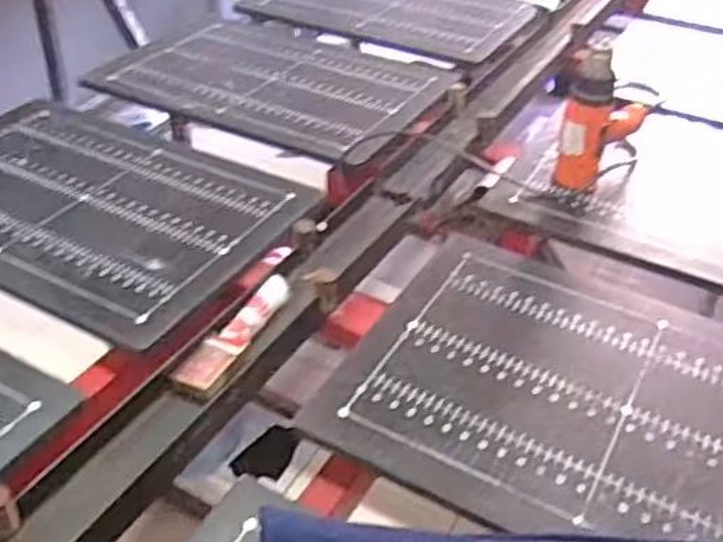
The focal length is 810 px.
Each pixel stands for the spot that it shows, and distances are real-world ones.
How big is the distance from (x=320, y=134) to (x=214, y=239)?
352 millimetres

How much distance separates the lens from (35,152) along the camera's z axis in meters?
1.302

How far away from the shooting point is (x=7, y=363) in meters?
0.920

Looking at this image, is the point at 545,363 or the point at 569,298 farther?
the point at 569,298

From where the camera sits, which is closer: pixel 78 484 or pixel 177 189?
pixel 78 484

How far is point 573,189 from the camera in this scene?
1.242 meters

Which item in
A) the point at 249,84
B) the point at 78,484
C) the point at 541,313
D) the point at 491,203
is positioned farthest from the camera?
the point at 249,84

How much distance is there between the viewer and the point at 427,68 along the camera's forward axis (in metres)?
1.686

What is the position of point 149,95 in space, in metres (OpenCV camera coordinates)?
(-0.399, -0.331, 1.500)

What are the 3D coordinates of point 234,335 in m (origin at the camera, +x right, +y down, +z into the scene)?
(-0.145, 0.073, 0.914)

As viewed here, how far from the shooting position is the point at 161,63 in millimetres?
1574

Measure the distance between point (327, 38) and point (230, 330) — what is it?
39.07 inches

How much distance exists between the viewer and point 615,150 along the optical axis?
1.326m

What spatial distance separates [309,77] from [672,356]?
899mm

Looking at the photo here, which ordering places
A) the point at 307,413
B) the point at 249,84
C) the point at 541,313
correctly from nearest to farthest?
1. the point at 307,413
2. the point at 541,313
3. the point at 249,84

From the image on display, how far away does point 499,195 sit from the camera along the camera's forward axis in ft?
3.993

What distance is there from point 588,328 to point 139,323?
54.6 cm

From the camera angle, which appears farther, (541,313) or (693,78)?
(693,78)

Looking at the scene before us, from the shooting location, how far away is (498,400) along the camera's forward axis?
0.892 meters

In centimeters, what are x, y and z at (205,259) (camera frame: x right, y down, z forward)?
(-21.2, -1.6, 108.5)

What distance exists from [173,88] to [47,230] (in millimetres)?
508

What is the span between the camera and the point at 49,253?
3.499 ft

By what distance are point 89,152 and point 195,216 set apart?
283mm
